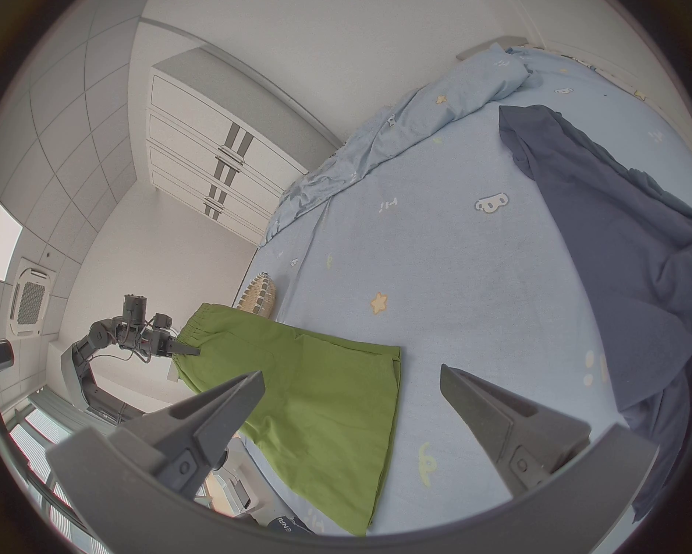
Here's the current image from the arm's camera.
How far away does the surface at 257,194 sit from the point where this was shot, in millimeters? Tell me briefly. Roughly 1585 millimeters.
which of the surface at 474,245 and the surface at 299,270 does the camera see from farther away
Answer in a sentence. The farther one is the surface at 299,270.
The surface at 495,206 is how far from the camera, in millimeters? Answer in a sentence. The camera is 227 millimeters from the surface at 495,206.
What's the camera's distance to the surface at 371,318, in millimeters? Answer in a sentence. The depth is 309 millimeters.
